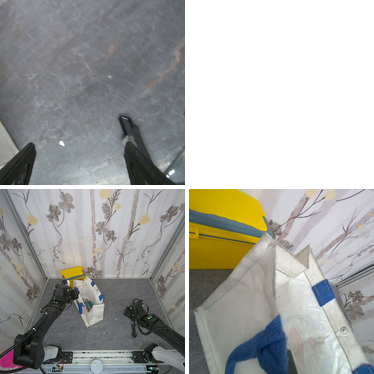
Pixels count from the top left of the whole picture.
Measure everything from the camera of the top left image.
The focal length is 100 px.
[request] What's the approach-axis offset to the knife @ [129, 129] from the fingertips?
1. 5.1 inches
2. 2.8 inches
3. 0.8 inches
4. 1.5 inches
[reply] 2
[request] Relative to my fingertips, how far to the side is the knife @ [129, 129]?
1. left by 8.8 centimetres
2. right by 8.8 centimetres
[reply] 2
